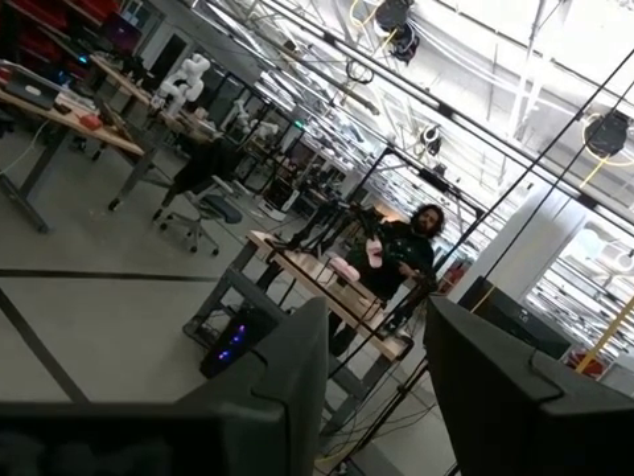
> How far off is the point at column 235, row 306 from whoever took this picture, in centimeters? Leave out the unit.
296.9
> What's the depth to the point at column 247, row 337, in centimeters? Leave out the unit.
262.4
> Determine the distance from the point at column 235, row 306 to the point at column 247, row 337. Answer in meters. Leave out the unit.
0.397
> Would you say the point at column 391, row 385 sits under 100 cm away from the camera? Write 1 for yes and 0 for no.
0
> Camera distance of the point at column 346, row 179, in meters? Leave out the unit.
4.876
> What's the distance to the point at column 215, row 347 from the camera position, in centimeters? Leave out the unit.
266.5
